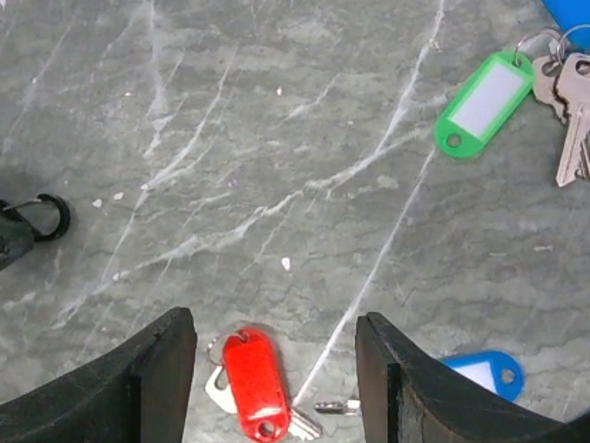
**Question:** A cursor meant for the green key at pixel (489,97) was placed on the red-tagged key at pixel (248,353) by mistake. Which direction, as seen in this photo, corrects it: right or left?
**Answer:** Right.

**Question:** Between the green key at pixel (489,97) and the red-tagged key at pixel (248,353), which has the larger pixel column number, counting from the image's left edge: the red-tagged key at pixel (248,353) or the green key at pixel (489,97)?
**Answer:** The green key.

